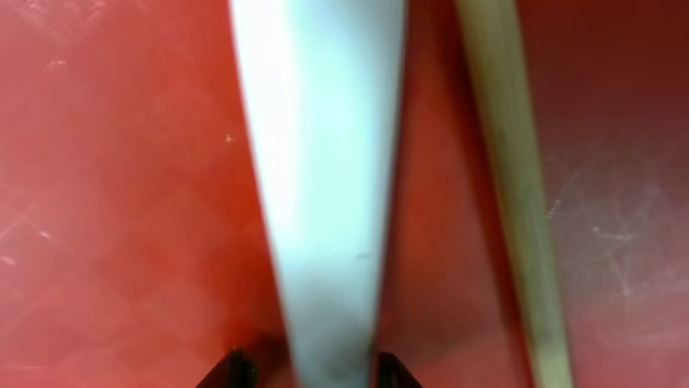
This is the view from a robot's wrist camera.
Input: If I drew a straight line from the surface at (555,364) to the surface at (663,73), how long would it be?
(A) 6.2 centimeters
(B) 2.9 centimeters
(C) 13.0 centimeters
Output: (A)
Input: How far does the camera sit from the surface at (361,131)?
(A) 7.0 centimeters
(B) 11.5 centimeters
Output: (A)
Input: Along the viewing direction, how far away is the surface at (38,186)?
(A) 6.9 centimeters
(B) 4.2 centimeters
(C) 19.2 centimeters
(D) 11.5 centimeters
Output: (A)
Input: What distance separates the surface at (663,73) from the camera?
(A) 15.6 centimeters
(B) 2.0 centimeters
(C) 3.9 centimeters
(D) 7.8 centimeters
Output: (D)
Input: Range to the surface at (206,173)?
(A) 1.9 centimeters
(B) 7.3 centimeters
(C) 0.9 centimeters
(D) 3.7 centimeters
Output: (B)
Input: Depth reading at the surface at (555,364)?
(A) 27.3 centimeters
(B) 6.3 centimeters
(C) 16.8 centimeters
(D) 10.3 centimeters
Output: (D)
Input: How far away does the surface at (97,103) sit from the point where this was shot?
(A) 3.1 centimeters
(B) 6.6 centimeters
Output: (B)
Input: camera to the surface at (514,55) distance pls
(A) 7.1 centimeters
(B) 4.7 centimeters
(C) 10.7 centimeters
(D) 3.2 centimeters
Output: (A)
